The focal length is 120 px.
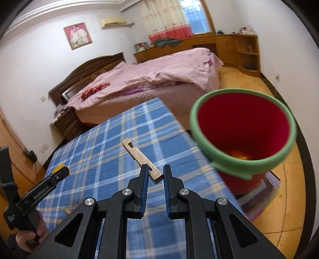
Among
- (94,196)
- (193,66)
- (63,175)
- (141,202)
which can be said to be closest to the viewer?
(141,202)

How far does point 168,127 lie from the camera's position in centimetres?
29.7

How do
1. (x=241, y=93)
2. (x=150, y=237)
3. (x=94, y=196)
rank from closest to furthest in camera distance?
(x=150, y=237) → (x=94, y=196) → (x=241, y=93)

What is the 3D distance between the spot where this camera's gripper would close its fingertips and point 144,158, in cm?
2.1

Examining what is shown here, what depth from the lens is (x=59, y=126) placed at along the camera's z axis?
1.401 meters

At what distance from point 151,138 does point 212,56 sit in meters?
1.813

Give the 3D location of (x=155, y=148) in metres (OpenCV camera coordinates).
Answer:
(-0.004, 0.025, 0.260)

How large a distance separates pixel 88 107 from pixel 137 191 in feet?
5.146

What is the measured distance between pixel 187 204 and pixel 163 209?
0.363 ft

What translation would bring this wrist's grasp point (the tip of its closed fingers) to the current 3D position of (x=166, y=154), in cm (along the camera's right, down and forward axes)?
(1.6, -0.1, 10.7)

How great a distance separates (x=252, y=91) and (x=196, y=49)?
1.806m

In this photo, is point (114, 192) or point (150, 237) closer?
point (150, 237)

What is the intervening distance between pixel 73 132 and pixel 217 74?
2.136 meters

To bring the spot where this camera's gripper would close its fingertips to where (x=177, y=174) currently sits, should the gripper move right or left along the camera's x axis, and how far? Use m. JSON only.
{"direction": "right", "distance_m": 0.033}

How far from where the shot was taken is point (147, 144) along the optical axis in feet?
0.908

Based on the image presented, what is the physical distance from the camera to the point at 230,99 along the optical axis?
0.292m

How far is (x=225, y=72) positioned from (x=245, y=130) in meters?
2.290

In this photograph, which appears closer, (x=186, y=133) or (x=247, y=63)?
(x=186, y=133)

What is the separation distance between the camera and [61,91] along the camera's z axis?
5.133ft

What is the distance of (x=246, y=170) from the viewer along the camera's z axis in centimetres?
14.8

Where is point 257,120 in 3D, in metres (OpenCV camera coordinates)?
(0.291, -0.045, 0.269)

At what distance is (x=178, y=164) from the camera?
20.9 cm

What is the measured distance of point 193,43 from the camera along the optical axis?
7.215 feet

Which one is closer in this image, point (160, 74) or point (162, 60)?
point (160, 74)

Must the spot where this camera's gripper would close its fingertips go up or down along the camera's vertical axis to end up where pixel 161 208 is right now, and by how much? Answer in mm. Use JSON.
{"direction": "down", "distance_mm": 69}

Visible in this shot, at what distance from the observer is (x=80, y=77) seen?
183.3cm

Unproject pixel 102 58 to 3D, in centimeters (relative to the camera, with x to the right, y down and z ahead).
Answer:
(-121.2, -173.4, 214.7)
